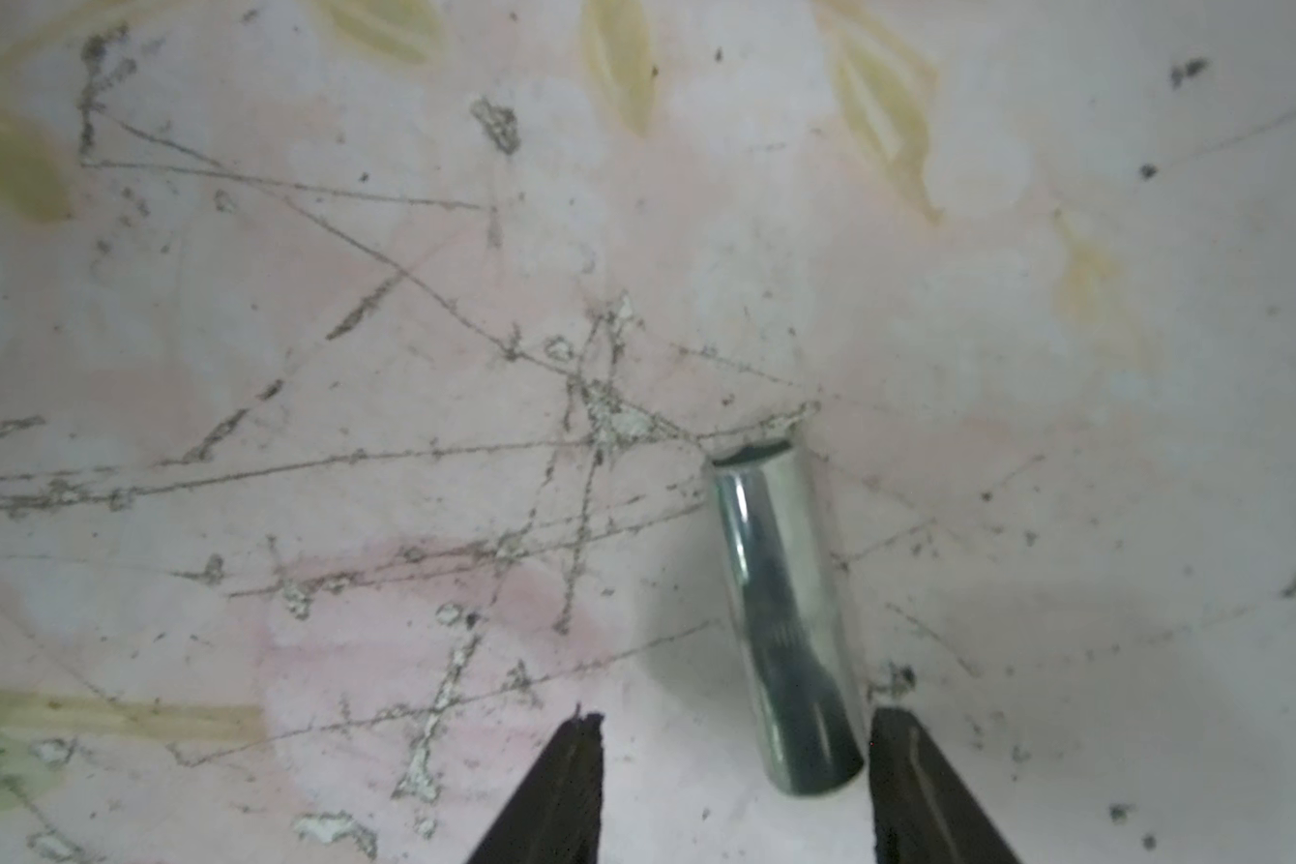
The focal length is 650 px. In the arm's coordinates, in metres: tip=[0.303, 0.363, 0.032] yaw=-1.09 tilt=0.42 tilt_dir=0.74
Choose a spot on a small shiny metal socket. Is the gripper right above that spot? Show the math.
Small shiny metal socket: at (780, 615)
Spot straight below the gripper: (740, 711)
Gap right in the picture ≈ 0.007 m
Gap up in the picture ≈ 0.017 m
Picture right, in the arm's axes = (cos(yaw), sin(yaw)) = (cos(-1.09), sin(-1.09)) = (0.462, -0.887)
Picture up, in the arm's axes = (-sin(yaw), cos(yaw)) = (0.887, 0.462)
Move = gap right × picture right + gap up × picture up = 0.007 × (0.462, -0.887) + 0.017 × (0.887, 0.462) = (0.018, 0.002) m
Goal = tip + move = (0.303, 0.363) + (0.018, 0.002) = (0.321, 0.365) m
Length of the move = √(0.018² + 0.002²) = 0.018 m
Lined up (within 0.02 m)? 0.018 < 0.02, so yes
